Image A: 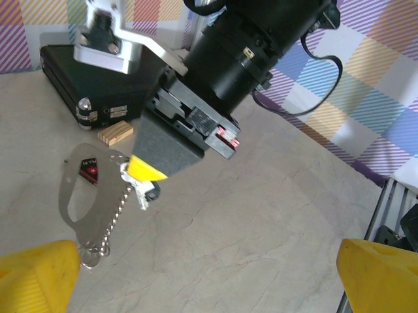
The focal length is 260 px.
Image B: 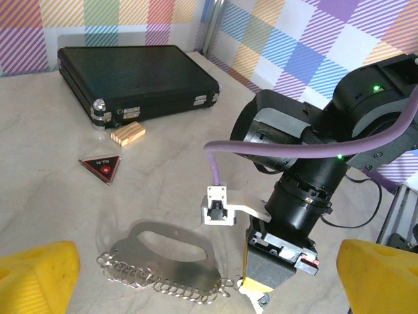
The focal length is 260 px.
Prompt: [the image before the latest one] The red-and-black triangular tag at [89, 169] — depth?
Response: 401 mm.

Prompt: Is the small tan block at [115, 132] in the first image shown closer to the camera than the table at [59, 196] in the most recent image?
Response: Nope.

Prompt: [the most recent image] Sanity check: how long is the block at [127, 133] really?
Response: 61 mm.

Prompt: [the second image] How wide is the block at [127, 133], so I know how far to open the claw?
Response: 33 mm.

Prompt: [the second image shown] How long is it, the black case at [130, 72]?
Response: 318 mm.

